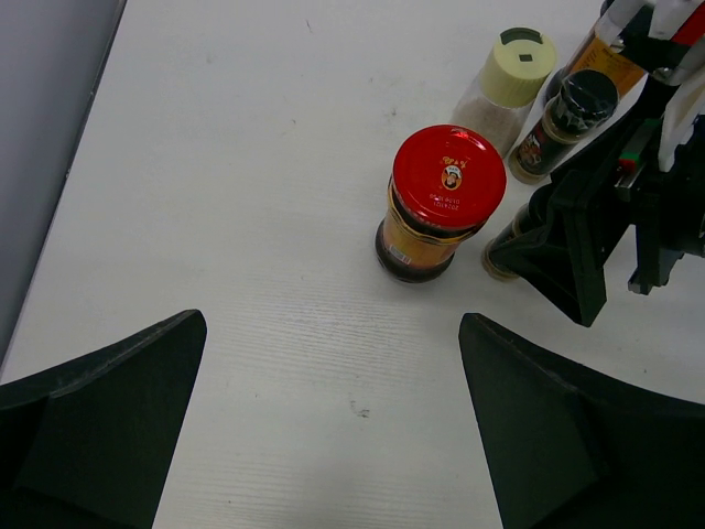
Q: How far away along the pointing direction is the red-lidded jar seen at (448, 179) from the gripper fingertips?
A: Only counting the approach direction, the red-lidded jar seen at (448, 179) is forward of the fingertip plane by 11.0 cm.
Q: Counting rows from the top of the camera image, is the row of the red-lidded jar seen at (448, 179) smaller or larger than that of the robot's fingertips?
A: The row number is smaller for the red-lidded jar seen at (448, 179).
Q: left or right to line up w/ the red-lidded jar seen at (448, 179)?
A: For alignment with the red-lidded jar seen at (448, 179), the direction of travel is right.
